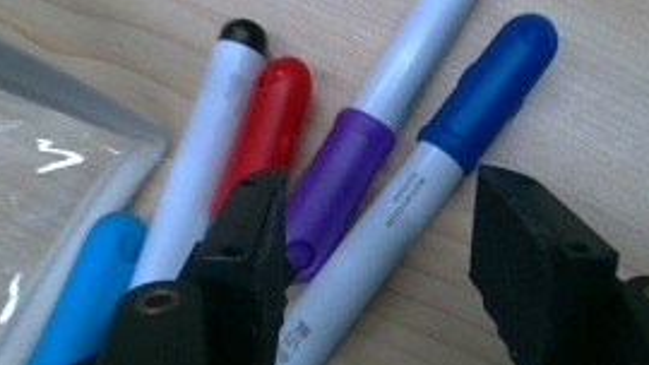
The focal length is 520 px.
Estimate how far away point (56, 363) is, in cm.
12.9
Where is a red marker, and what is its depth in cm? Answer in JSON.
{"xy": [282, 92], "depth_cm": 14.0}
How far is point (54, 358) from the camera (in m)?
0.129
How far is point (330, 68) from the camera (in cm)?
15.6
